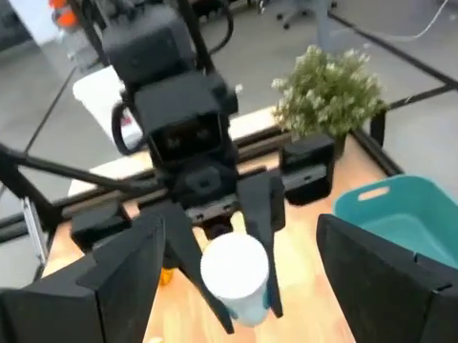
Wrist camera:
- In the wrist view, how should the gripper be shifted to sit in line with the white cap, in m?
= left by 0.001 and down by 0.016
